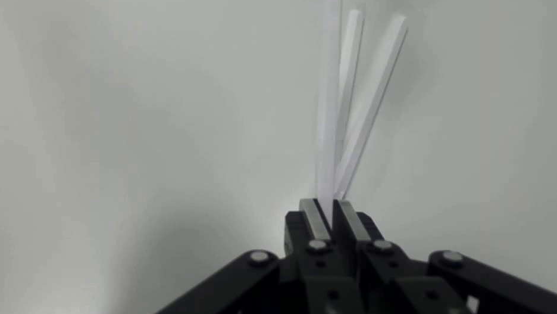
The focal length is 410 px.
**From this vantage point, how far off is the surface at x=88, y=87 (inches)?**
8.0

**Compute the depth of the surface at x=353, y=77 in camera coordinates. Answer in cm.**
22.2

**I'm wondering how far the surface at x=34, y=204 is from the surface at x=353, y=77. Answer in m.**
0.190

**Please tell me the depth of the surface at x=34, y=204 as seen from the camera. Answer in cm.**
22.0

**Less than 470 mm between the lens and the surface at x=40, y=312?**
Yep.

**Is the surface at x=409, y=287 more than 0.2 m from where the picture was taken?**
Nope.

